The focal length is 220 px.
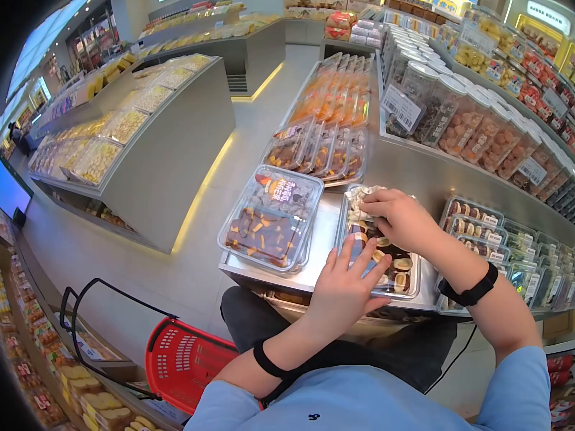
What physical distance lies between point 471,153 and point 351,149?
0.30m

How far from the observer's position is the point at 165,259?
1159mm

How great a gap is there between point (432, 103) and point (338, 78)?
21.03 inches

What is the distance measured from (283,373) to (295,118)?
701mm

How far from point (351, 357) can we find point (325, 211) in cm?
38.6

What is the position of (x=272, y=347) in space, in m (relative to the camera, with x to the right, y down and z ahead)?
(-0.030, 0.208, 0.306)

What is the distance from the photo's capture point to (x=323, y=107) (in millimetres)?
627

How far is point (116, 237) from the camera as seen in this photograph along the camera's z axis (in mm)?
1107

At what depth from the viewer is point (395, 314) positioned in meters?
0.81

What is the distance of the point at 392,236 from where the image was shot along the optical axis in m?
0.31

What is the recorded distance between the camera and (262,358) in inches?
12.13

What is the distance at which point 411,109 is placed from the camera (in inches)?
12.22

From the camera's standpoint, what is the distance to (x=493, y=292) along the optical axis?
0.18m

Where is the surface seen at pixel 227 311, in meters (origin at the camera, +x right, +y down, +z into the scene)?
(-0.184, 0.281, 0.599)

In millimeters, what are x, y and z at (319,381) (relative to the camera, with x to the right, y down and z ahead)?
(50, 301, 318)

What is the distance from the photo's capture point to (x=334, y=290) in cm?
30.3
